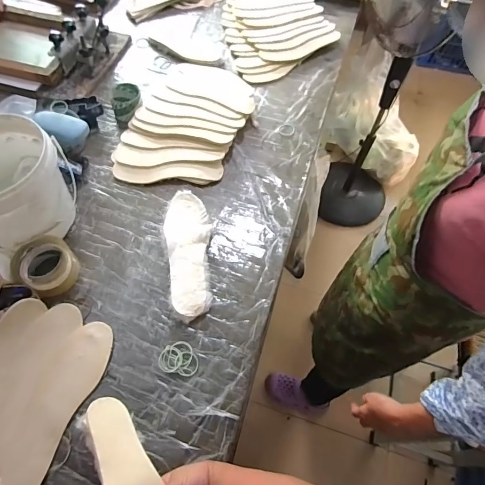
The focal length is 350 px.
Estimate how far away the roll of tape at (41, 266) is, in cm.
68.3
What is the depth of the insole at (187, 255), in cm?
72.8
